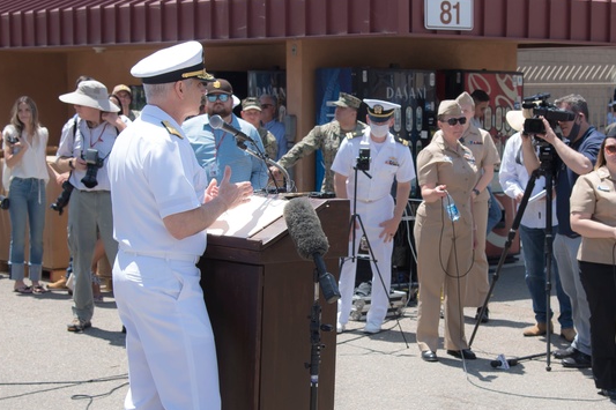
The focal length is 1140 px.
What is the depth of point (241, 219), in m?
4.820
